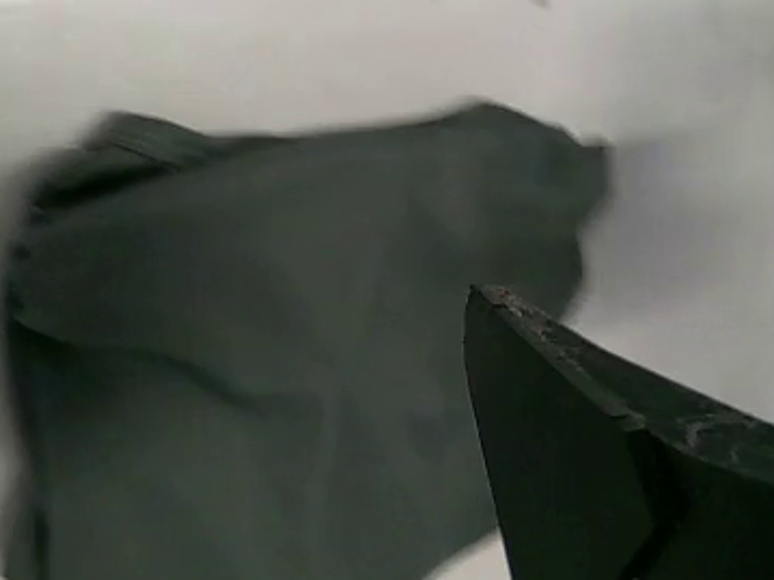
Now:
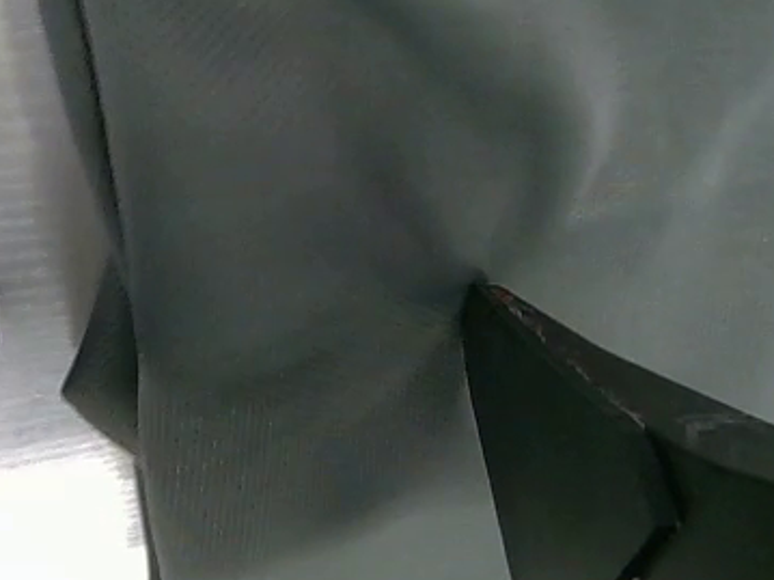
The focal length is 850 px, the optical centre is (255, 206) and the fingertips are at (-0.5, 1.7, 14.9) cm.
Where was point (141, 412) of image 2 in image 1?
[51, 532]
